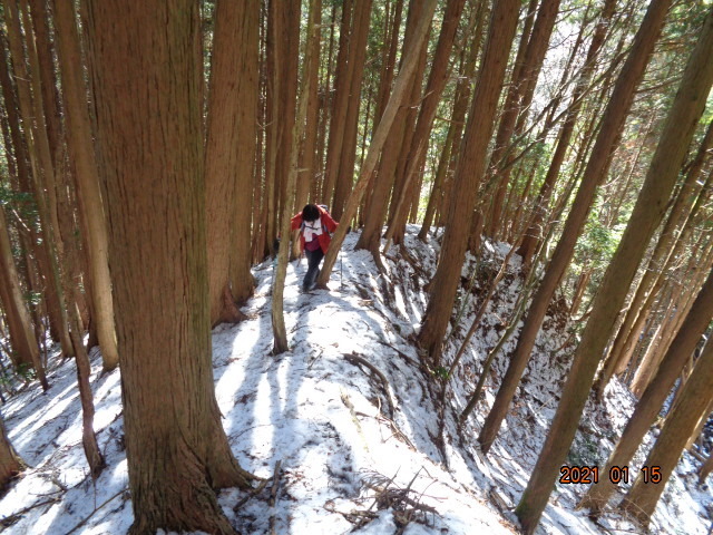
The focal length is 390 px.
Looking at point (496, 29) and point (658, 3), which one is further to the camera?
point (496, 29)

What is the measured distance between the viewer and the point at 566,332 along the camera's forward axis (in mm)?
11656

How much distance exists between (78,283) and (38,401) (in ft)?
16.4

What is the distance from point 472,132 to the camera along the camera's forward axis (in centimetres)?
557

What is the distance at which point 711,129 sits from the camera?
550cm

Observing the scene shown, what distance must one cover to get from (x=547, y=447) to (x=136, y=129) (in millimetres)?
4944

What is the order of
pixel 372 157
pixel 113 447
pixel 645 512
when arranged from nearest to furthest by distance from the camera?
pixel 113 447 < pixel 372 157 < pixel 645 512

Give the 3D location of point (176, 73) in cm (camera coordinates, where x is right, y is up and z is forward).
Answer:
(-81, 87, 176)

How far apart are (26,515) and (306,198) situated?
6588 millimetres

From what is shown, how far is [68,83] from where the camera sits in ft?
14.5

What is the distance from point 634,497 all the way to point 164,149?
7549 mm

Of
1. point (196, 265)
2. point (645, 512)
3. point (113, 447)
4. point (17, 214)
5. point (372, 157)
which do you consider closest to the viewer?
point (196, 265)

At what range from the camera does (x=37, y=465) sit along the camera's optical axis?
4.17 m

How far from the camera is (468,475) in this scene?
208 inches

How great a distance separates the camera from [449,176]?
11484 mm

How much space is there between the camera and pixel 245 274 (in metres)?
6.43

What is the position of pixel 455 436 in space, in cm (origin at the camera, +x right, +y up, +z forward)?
(149, -255, 593)

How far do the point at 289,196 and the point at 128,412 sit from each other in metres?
2.63

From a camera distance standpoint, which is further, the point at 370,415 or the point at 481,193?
the point at 481,193

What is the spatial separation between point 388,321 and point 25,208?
714cm

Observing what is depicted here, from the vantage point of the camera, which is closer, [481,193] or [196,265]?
[196,265]

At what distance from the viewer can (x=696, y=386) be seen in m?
4.93

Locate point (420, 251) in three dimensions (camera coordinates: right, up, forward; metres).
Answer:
(1.67, 0.42, 10.25)
